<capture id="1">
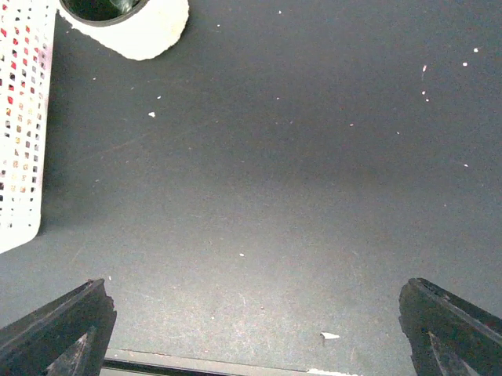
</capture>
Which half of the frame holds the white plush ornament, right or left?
left
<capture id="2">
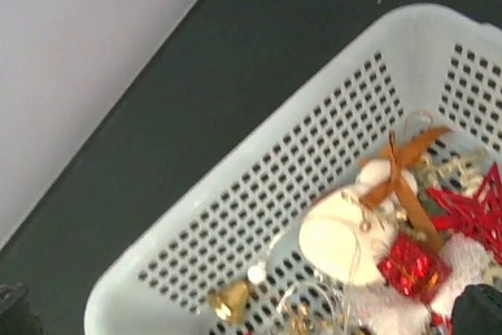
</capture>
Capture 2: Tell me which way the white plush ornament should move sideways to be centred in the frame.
left
